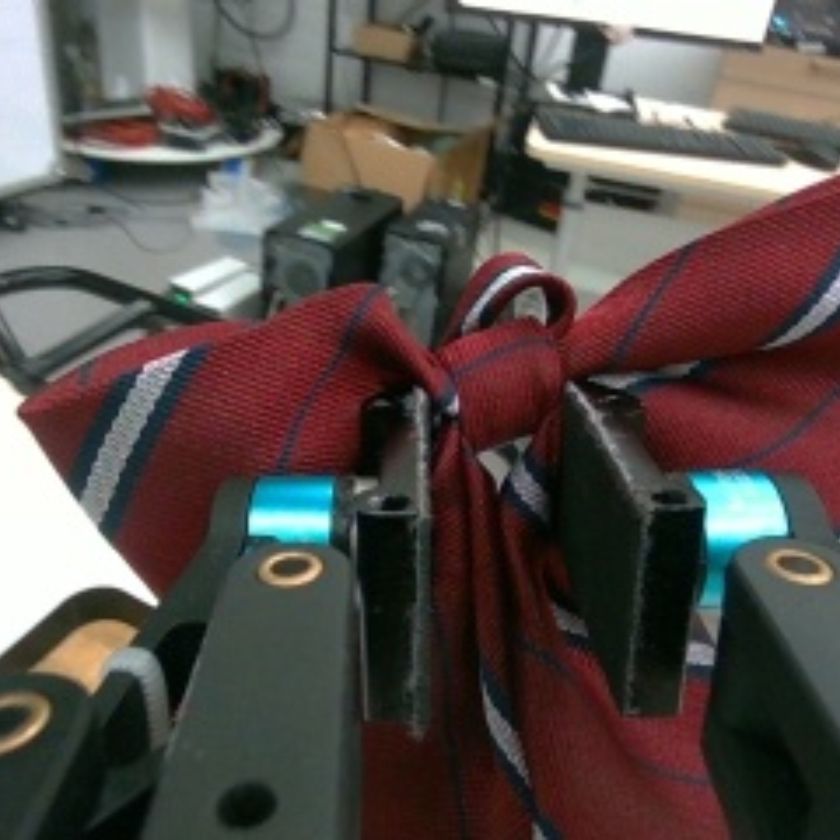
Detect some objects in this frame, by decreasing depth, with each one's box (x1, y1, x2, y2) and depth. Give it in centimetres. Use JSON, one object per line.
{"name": "cardboard box", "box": [350, 24, 420, 63], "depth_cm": 281.4}
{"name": "white desk", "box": [63, 126, 284, 164], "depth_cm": 268.2}
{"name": "cardboard box", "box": [301, 105, 494, 210], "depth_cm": 236.6}
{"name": "black computer speaker", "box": [378, 200, 476, 346], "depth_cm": 167.1}
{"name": "black computer speaker", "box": [262, 189, 402, 315], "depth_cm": 154.7}
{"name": "black keyboard", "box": [536, 108, 788, 164], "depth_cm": 132.0}

